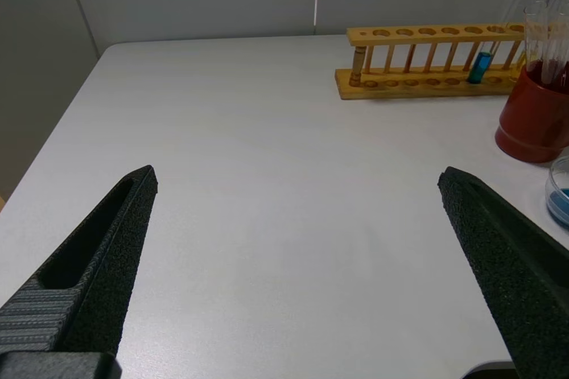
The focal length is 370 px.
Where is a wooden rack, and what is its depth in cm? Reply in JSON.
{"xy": [429, 80], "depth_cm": 44.5}
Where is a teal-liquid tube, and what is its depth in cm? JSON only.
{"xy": [480, 66], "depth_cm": 43.0}
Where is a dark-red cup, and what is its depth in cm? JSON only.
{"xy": [546, 115], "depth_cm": 32.4}
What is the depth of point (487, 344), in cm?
23.8
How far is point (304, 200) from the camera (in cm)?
32.9
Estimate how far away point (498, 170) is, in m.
0.35
